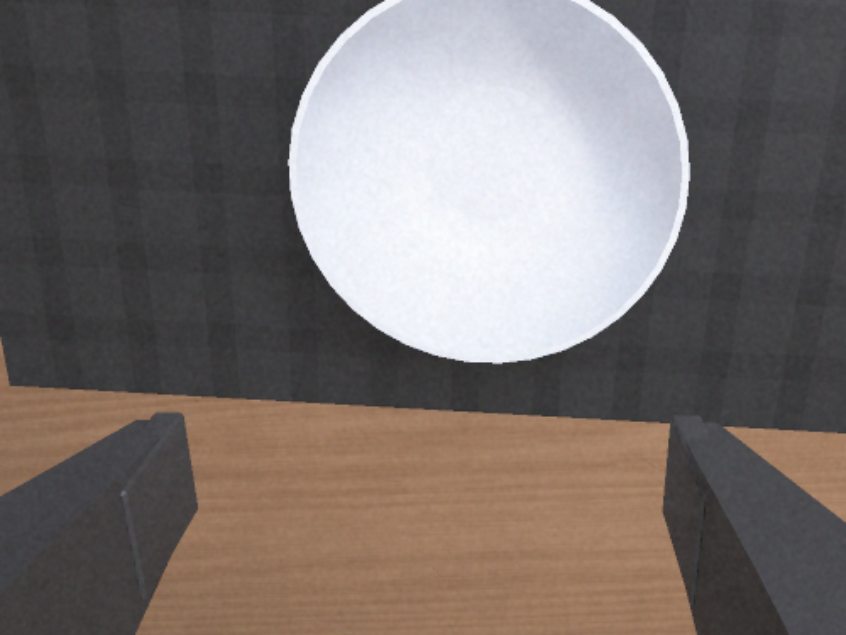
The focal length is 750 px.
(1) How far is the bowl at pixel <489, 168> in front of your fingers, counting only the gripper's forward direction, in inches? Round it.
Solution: approx. 9 in
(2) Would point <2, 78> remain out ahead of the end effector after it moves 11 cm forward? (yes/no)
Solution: yes
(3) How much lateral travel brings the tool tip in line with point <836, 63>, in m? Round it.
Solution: 0.17 m right
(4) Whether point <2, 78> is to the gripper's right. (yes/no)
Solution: no
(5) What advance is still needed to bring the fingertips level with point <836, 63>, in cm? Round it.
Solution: approx. 24 cm
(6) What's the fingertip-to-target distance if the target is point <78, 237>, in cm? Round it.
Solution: approx. 33 cm
